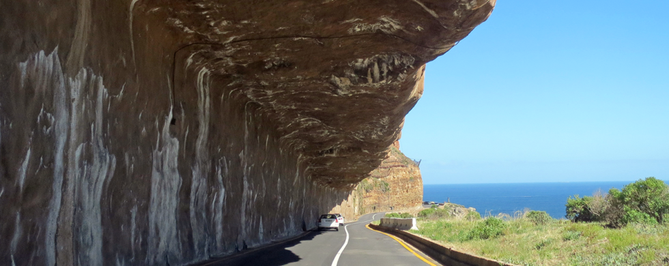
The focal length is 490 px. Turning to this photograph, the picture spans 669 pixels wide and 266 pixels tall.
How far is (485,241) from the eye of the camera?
1426cm

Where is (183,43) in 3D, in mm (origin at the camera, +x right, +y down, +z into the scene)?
(-3294, -1955, 10648)

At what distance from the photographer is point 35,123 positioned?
20.2ft

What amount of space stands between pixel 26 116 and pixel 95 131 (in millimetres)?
1570

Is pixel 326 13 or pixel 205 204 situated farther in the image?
pixel 205 204

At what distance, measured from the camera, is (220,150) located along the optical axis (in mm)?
13922

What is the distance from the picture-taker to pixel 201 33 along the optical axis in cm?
1034

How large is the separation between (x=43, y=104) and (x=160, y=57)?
13.0ft

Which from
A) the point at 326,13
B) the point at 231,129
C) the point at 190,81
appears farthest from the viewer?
the point at 231,129

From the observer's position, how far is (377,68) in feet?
44.4

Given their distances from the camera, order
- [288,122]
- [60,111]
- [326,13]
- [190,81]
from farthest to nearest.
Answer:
[288,122]
[190,81]
[326,13]
[60,111]

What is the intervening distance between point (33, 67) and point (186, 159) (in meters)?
5.73

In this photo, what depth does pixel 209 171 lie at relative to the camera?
13148mm

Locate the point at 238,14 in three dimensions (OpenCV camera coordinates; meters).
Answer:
(-1.88, -2.32, 9.56)

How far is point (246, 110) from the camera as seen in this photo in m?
16.8

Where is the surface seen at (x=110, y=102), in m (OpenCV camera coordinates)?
(-3.67, -0.50, 8.00)

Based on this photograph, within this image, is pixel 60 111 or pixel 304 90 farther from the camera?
pixel 304 90

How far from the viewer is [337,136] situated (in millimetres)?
24719

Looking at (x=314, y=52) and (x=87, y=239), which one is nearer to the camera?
(x=87, y=239)

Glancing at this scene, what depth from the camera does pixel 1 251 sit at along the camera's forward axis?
18.5 ft

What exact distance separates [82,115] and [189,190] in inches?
196

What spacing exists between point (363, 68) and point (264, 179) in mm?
8548

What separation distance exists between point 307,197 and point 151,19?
90.9ft
